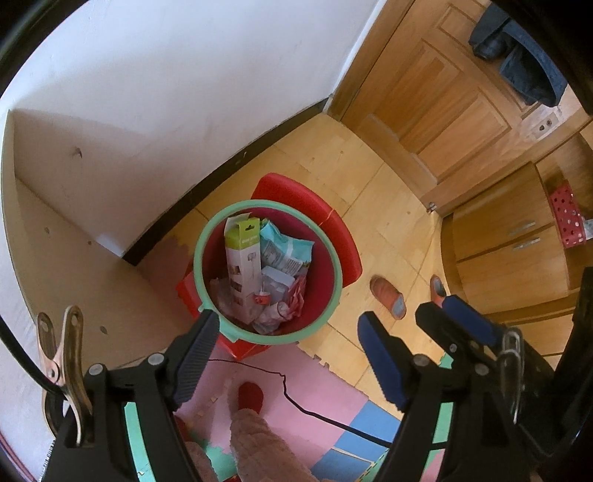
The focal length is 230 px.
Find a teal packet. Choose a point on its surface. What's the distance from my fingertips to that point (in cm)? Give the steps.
Where the fingertips would meet: at (288, 310), depth ≈ 13.1 cm
Teal packet: at (285, 253), depth ≈ 43.1 cm
Forward = object depth - fingertip depth = 43.1 - 13.1 = 30.0 cm
Right of the fingertips ≈ -0.7 cm
Down from the fingertips ≈ -3.1 cm
Distance = sqrt(forward^2 + right^2 + down^2) = sqrt(30.0^2 + (-0.7)^2 + (-3.1)^2) = 30.2 cm
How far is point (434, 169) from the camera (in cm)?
106.3
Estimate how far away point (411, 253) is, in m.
1.105
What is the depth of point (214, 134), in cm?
63.9
